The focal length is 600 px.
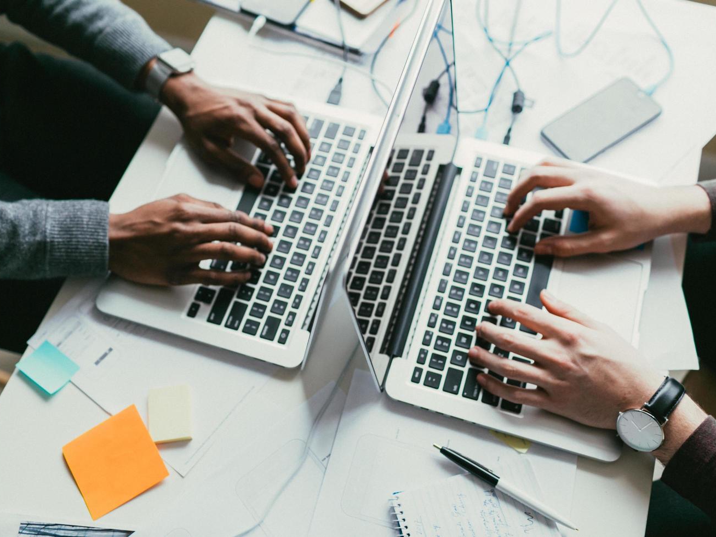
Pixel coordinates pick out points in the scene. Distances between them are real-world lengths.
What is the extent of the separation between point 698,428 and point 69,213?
0.93 metres

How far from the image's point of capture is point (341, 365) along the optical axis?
0.88 metres

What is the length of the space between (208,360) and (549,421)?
0.48 meters

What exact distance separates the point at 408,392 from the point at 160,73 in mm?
700

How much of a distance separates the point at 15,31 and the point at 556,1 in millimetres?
1657

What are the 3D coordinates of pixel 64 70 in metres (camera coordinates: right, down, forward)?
(-0.59, -0.40, 1.20)

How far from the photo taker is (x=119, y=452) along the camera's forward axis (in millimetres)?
810

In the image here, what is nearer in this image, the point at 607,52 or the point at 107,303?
the point at 107,303

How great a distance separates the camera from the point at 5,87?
1.19m

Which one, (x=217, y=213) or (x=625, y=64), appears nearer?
(x=217, y=213)

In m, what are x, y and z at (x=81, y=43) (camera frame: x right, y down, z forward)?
(-0.50, -0.41, 1.08)

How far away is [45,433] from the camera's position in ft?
2.68

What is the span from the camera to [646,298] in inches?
36.2

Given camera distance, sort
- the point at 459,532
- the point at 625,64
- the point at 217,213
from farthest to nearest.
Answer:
the point at 625,64 → the point at 217,213 → the point at 459,532

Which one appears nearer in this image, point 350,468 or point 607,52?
point 350,468

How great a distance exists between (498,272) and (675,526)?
0.48m

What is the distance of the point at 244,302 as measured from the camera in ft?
2.89

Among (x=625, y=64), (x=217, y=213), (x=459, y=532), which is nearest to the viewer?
(x=459, y=532)

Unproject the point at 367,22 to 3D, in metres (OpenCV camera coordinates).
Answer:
(0.02, -0.46, 1.13)

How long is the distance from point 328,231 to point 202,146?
0.86 feet

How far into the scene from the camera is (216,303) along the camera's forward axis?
884mm

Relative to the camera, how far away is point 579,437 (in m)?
0.81

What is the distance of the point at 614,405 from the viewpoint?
2.64 ft
